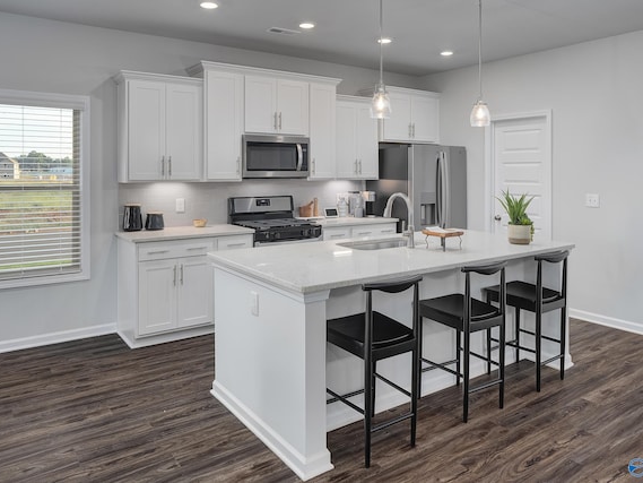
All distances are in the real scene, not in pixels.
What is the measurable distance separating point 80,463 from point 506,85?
529 centimetres

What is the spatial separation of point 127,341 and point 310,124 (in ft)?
8.91

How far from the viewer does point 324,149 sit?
5.59m

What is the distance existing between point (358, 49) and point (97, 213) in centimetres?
298

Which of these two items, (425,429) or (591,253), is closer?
(425,429)

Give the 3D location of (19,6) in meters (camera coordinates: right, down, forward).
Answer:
(-2.28, -1.78, 4.04)

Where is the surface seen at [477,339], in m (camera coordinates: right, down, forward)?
(1.12, 0.70, 3.73)

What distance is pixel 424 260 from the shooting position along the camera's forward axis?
121 inches

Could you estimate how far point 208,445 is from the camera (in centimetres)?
281

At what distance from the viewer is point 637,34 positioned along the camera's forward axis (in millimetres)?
4628

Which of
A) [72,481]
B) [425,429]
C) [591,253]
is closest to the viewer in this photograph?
[72,481]

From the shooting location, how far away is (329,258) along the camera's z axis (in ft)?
10.3

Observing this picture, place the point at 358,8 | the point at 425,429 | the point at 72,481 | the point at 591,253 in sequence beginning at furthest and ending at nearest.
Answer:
the point at 591,253 > the point at 358,8 > the point at 425,429 > the point at 72,481

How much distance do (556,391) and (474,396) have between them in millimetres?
562

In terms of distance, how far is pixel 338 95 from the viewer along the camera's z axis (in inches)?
224

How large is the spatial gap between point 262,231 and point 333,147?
135 cm

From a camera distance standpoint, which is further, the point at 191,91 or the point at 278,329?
the point at 191,91

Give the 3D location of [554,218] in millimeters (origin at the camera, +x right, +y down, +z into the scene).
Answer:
(2406, -234, 5378)

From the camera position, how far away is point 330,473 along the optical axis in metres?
2.53

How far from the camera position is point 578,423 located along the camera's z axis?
118 inches

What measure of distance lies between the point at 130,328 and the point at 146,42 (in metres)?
2.56

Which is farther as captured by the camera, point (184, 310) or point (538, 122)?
point (538, 122)

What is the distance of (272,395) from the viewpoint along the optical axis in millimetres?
2803
